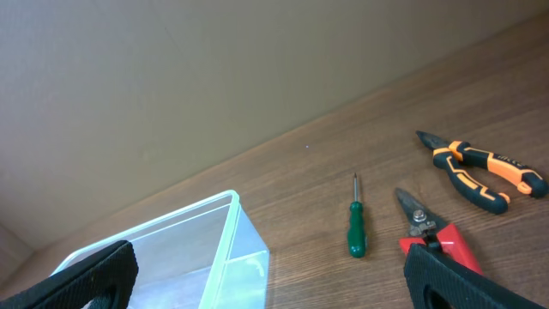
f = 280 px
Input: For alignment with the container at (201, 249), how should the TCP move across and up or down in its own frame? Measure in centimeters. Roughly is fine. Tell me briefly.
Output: Shift 10 cm to the left and 20 cm down.
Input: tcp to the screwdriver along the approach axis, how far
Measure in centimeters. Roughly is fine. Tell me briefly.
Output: Roughly 15 cm ahead of the tips.
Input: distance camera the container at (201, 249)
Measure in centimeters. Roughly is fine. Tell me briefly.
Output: Around 37 cm.
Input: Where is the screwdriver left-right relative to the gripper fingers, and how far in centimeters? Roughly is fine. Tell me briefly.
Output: It's 9 cm to the right.
